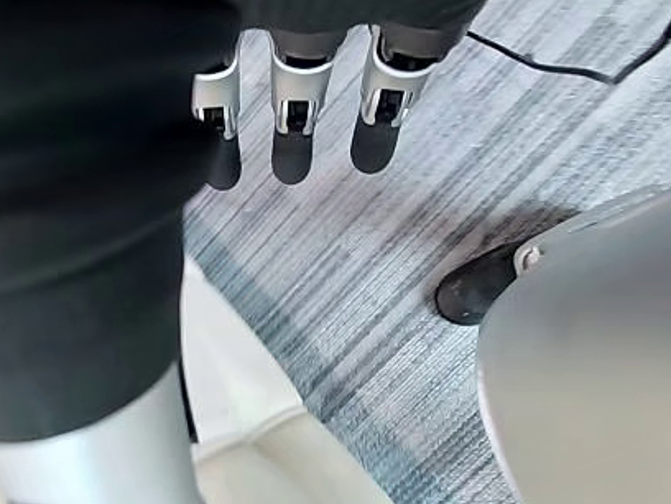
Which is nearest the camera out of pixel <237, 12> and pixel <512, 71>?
pixel <237, 12>
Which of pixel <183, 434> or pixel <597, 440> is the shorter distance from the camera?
pixel <183, 434>
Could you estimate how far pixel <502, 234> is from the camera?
about 582 millimetres
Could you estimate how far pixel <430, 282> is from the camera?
about 594 millimetres
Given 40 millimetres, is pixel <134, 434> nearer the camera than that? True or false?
false
